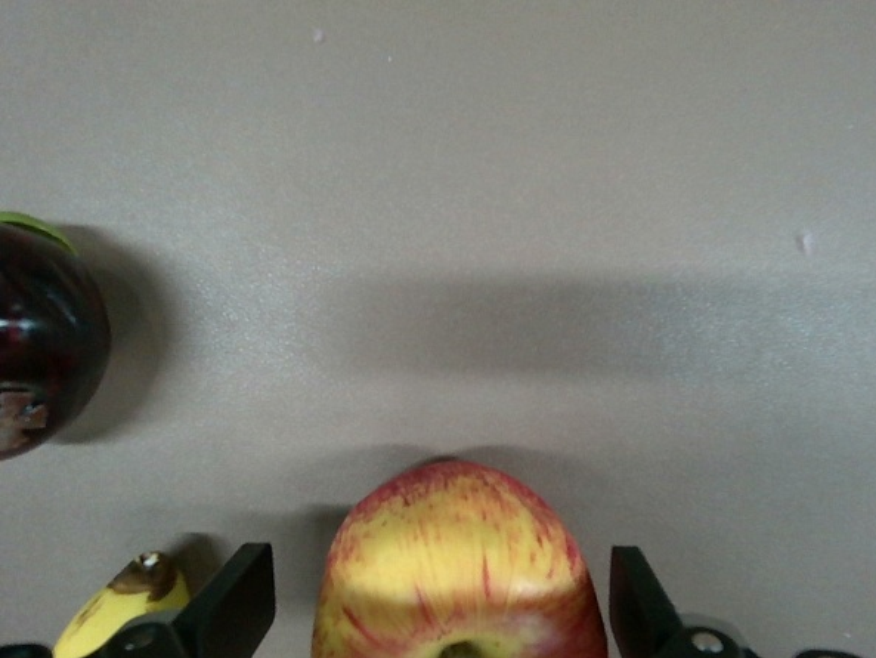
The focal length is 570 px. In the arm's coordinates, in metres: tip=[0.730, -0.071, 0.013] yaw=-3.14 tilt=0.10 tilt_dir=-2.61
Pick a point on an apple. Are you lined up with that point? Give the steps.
Apple: at (460, 592)
Going straight down, the gripper lands at: (441, 577)
Error right in the picture ≈ 0.003 m
Error up in the picture ≈ 0.017 m (measured in the arm's xy plane; from this camera angle, the point appears below the landing spot)
Picture right, in the arm's axes = (cos(yaw), sin(yaw)) = (cos(-3.14), sin(-3.14)) = (-1.000, -0.002)
Picture up, in the arm's axes = (-sin(yaw), cos(yaw)) = (0.002, -1.000)
Move = error right × picture right + error up × picture up = 0.003 × (-1.000, -0.002) + 0.017 × (0.002, -1.000) = (-0.003, -0.017) m
Target = tip + move = (0.730, -0.071) + (-0.003, -0.017) = (0.727, -0.088) m
Distance to move = √((-0.003)² + (-0.017)²) = 0.017 m
Lined up (within 0.02 m)? 0.017 < 0.02, so yes
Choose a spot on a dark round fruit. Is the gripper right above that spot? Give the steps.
Dark round fruit: at (37, 355)
Going straight down, the gripper lands at: (441, 577)
Error right in the picture ≈ -0.092 m
Error up in the picture ≈ 0.066 m
Picture right, in the arm's axes = (cos(yaw), sin(yaw)) = (cos(-3.14), sin(-3.14)) = (-1.000, -0.002)
Picture up, in the arm's axes = (-sin(yaw), cos(yaw)) = (0.002, -1.000)
Move = error right × picture right + error up × picture up = -0.092 × (-1.000, -0.002) + 0.066 × (0.002, -1.000) = (0.092, -0.066) m
Target = tip + move = (0.730, -0.071) + (0.092, -0.066) = (0.822, -0.137) m
Distance to move = √(0.092² + (-0.066)²) = 0.113 m
Lined up (within 0.02 m)? 0.113 ≥ 0.02, so no
